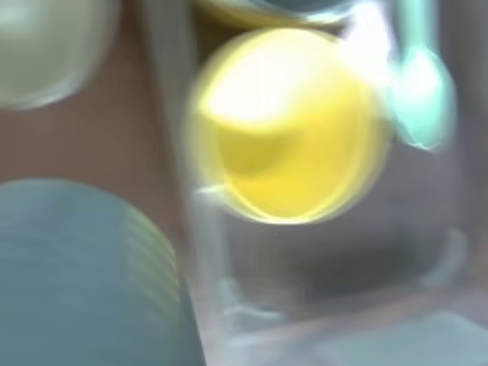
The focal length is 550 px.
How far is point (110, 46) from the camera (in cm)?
29.6
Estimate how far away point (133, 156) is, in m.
0.30
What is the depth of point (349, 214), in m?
0.32
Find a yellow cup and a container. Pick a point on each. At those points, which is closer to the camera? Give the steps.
Yellow cup: pixel (288, 124), depth ≈ 24.6 cm
Container: pixel (421, 309), depth ≈ 33.0 cm
Depths: 24.6 < 33.0
Answer: yellow cup
